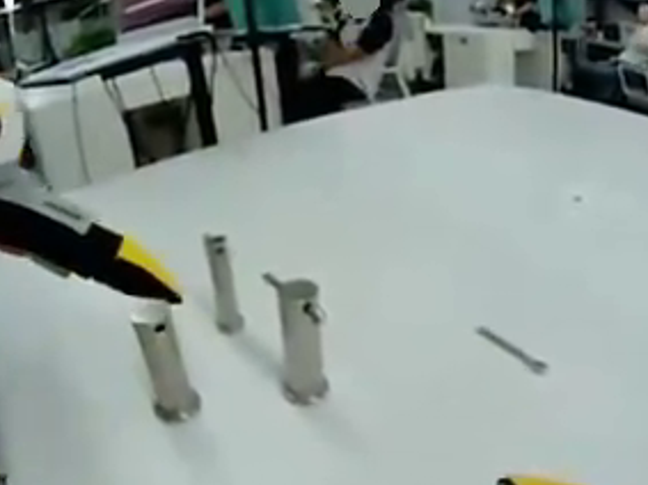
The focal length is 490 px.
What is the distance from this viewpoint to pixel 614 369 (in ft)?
0.817

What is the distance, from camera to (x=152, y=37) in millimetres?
803

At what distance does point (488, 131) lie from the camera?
0.709 metres

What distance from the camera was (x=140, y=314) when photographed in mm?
215

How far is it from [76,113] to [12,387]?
3.658ft

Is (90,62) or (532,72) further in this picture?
(532,72)

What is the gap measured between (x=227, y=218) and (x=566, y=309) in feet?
1.046

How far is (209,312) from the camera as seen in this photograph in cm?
32.9

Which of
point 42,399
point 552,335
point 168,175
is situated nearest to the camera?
point 42,399

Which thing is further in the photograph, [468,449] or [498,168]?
[498,168]

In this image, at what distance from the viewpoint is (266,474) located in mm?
205

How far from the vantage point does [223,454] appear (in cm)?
21.6

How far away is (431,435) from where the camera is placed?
0.223 meters

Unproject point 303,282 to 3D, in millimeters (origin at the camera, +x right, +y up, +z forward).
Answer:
(-10, -19, 232)

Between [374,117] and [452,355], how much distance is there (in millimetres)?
605

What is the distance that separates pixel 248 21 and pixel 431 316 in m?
1.855

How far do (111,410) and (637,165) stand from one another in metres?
0.677

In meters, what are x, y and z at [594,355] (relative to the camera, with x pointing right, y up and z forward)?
(0.171, -0.065, 0.262)

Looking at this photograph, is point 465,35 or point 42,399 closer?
point 42,399

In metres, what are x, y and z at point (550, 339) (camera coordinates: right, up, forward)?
(0.146, -0.058, 0.280)

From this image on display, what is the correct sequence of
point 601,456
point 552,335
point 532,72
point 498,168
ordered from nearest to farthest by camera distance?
1. point 601,456
2. point 552,335
3. point 498,168
4. point 532,72

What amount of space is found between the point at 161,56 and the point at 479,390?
0.702 metres

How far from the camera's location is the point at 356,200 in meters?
0.491
